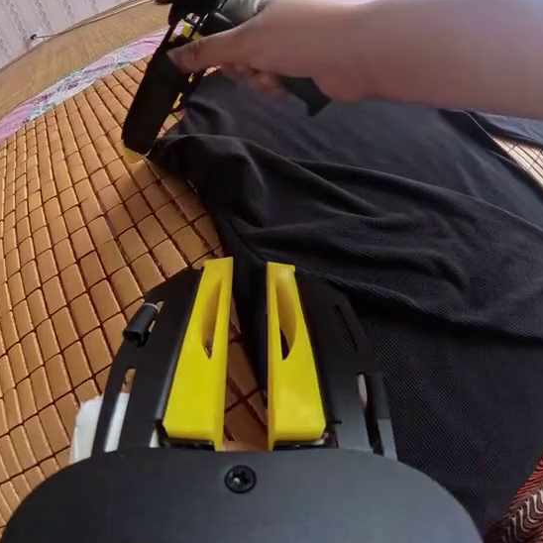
What distance separates the black long-sleeve garment at <406, 211> from the camera (mm)? Number only.
256
between the surface at <111, 418> and the surface at <306, 189> which is further from camera
surface at <306, 189>
What's the z-distance of the surface at <91, 60> from the camera (mm)? Number only.
515
So how far away from us is the surface at <420, 456> in this picture (mm)? Number only.
165
The surface at <487, 325> is how far from the camera (mm)? Number only.
205
Which object, the surface at <81, 141> or the surface at <199, 185>, has more distance to the camera?
surface at <81, 141>
